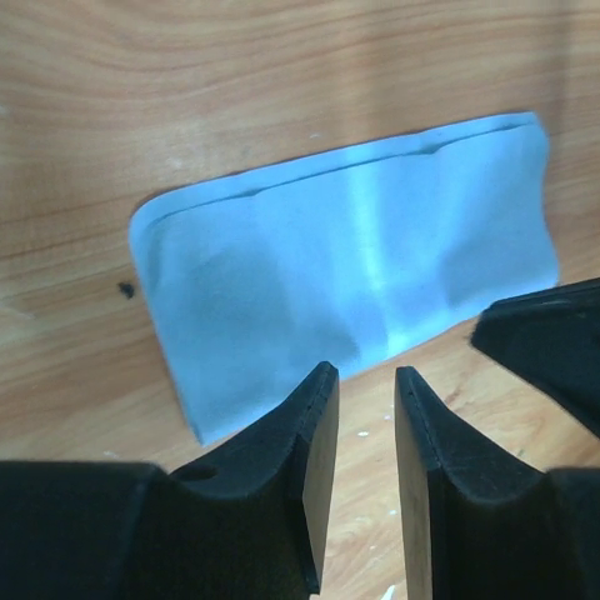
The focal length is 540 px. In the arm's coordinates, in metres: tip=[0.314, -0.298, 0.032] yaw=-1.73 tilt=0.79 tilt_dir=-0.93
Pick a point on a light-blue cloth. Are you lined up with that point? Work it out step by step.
Light-blue cloth: pixel (353, 269)
Going straight down, the gripper lands at: (328, 347)
Error right in the image ≈ 0.008 m
Error up in the image ≈ 0.024 m
Image right, in the arm's axes = (cos(yaw), sin(yaw)) = (cos(-1.73), sin(-1.73)) = (-0.159, -0.987)
Image up, in the arm's axes = (-sin(yaw), cos(yaw)) = (0.987, -0.159)
Move = error right × image right + error up × image up = 0.008 × (-0.159, -0.987) + 0.024 × (0.987, -0.159) = (0.022, -0.012) m
Goal = tip + move = (0.314, -0.298) + (0.022, -0.012) = (0.336, -0.310) m
Distance to move = √(0.022² + (-0.012)²) = 0.025 m
Lined up (within 0.02 m)? 0.025 ≥ 0.02, so no
